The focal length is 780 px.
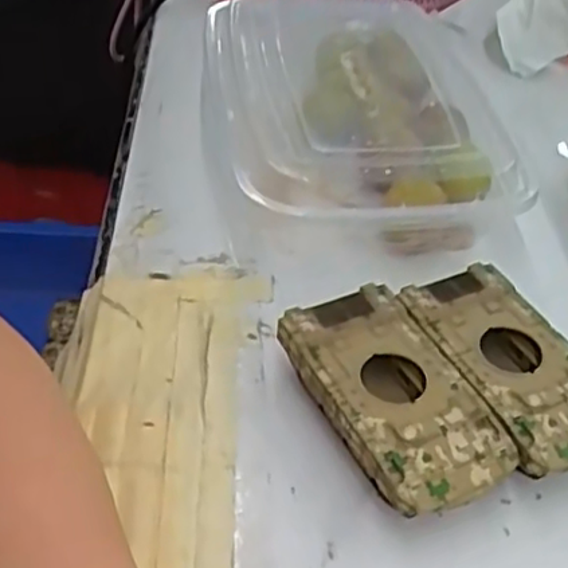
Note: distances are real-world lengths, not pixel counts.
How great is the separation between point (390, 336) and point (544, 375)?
61mm

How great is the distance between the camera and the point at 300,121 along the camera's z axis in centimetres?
38.7

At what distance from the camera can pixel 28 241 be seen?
2.336 ft

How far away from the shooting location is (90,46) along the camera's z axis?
0.920 metres

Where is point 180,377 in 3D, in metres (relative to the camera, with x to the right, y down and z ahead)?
(-0.041, 0.037, 0.310)

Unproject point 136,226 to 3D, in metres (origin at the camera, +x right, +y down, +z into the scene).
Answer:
(-0.071, -0.028, 0.380)

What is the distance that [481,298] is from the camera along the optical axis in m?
0.322

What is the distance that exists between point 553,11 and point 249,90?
226 mm

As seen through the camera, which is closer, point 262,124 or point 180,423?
point 180,423

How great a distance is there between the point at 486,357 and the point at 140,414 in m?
0.135

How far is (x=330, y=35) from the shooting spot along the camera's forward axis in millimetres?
466

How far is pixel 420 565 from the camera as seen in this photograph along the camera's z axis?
0.260 meters

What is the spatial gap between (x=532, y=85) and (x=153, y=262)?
30.3 centimetres

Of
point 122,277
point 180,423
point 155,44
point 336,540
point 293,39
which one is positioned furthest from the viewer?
point 155,44

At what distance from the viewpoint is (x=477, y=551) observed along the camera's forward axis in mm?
265

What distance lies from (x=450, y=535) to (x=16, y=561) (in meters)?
0.149

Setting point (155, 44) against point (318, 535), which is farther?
point (155, 44)

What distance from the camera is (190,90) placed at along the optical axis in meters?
0.464

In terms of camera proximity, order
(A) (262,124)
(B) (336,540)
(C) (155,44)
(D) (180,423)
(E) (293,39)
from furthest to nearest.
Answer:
(C) (155,44), (E) (293,39), (A) (262,124), (D) (180,423), (B) (336,540)

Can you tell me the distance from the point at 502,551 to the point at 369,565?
0.156ft

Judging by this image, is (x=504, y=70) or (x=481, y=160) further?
(x=504, y=70)

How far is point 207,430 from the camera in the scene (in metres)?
0.294

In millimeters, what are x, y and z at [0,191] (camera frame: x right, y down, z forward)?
(-347, -113, 973)
